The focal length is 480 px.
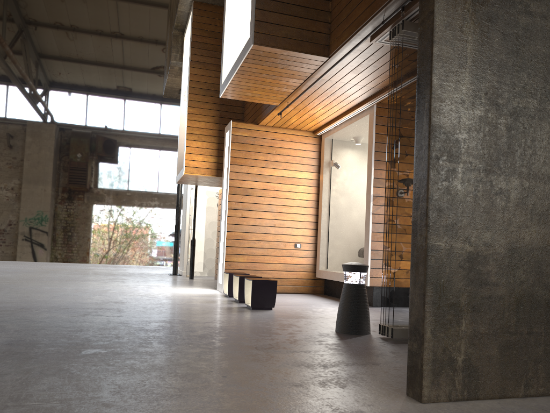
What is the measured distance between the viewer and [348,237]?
896 centimetres

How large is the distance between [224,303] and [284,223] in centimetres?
252

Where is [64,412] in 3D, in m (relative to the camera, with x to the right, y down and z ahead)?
(-0.95, 0.82, 2.14)

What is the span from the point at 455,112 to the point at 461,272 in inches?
34.8

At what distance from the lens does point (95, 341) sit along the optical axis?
12.3 feet

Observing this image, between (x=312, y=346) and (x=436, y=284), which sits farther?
(x=312, y=346)

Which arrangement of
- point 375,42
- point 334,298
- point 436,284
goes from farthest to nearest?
point 334,298 > point 375,42 > point 436,284

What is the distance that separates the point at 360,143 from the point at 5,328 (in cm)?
648

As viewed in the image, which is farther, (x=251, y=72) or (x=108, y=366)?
(x=251, y=72)

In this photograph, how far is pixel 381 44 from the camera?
5038 millimetres

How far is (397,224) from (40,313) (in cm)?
378

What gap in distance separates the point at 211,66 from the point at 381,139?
4.32 meters

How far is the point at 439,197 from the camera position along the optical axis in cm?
258

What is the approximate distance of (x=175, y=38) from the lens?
11175mm

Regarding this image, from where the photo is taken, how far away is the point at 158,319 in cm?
499

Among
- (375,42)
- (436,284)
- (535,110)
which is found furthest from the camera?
(375,42)

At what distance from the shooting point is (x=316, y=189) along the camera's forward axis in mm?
9002

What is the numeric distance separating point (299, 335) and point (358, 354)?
0.84m

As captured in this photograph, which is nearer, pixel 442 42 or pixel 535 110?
pixel 442 42

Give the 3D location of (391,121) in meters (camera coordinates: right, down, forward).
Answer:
(1.12, -1.05, 4.60)

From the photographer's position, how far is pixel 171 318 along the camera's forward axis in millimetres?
5143

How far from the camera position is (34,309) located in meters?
5.31

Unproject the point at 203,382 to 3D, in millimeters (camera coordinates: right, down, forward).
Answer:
(-411, 872, 2726)
